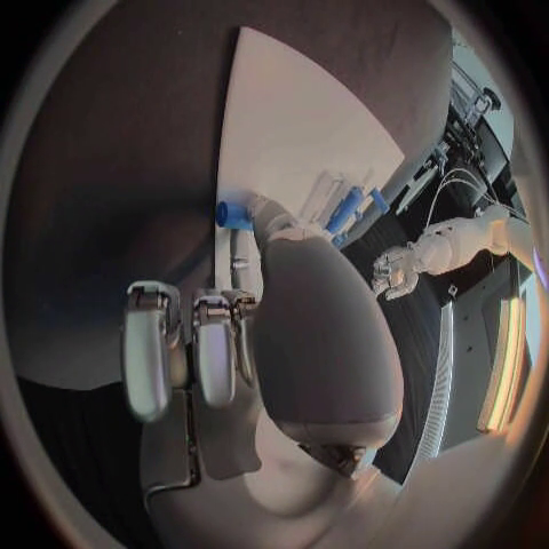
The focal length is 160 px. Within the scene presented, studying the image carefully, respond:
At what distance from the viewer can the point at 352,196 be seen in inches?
6.18

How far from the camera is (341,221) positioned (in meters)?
0.189

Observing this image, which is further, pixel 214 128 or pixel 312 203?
pixel 312 203

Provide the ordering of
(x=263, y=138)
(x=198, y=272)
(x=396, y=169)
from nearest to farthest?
(x=263, y=138), (x=198, y=272), (x=396, y=169)

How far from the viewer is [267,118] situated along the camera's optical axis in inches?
2.82

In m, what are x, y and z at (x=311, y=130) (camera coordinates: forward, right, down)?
(0.093, 0.031, -0.085)

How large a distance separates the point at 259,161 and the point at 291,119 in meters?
0.031

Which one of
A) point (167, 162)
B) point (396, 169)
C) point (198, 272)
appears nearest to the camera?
point (167, 162)

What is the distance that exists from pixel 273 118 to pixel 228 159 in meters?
0.034

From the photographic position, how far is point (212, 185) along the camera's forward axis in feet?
0.292

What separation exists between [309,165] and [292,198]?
0.033 m

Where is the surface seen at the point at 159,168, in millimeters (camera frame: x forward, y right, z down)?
(60, -58, -44)

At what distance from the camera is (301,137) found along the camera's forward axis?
9.5 centimetres

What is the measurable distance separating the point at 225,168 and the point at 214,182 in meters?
0.011

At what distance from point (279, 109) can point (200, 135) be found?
0.047m

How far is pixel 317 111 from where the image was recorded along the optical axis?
8.2 cm

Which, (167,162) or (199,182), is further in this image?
(199,182)

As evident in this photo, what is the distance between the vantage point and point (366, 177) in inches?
7.58

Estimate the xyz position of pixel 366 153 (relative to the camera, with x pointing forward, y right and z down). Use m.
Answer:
(0.149, 0.121, -0.121)

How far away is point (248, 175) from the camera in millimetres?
97

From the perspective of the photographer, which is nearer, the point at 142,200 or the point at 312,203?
the point at 142,200

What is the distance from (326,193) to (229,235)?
0.105 m

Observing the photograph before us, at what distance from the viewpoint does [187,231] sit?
10.3 centimetres
